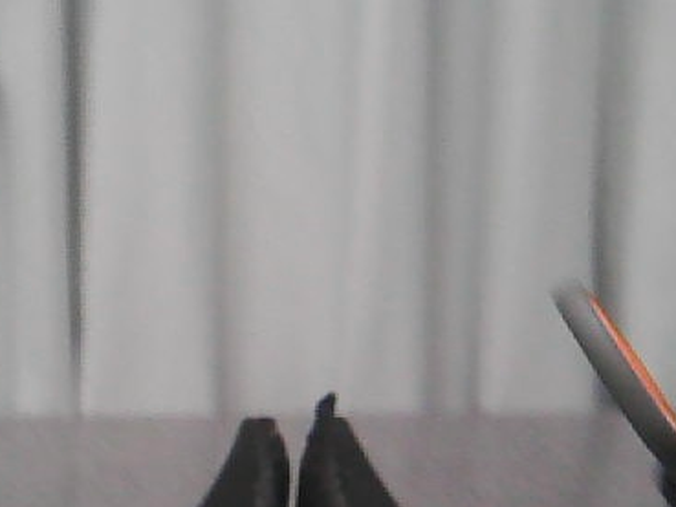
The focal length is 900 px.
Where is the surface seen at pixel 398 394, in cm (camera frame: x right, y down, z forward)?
(4.6, 10.9, 70.3)

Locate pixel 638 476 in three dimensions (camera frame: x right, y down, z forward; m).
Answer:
(0.191, 0.142, 0.594)

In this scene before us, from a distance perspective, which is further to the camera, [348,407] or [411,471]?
[348,407]

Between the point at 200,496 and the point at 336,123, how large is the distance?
297 mm

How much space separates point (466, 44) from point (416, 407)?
0.928 feet

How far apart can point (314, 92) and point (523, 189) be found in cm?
17.4

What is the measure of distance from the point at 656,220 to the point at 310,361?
28.9 centimetres

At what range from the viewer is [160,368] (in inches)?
26.59

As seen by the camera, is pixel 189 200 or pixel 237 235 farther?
pixel 237 235

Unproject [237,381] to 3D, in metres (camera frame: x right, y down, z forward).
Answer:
(-0.080, 0.102, 0.717)

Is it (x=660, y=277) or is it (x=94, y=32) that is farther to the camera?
(x=660, y=277)

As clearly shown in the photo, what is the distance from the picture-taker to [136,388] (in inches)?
26.60

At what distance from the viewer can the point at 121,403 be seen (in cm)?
67.6

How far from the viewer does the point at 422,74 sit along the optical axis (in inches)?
26.26

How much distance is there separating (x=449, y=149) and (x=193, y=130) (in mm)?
200

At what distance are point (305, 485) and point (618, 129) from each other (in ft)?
2.211

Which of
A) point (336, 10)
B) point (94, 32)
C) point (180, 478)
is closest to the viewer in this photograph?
point (180, 478)

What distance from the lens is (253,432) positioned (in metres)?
0.105

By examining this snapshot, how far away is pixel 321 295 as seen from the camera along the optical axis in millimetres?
701

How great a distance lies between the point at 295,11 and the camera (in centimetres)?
68.3

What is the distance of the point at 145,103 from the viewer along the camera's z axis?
0.643 metres

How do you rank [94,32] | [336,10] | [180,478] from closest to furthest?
1. [180,478]
2. [94,32]
3. [336,10]

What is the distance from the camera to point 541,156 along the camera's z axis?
68.8 cm
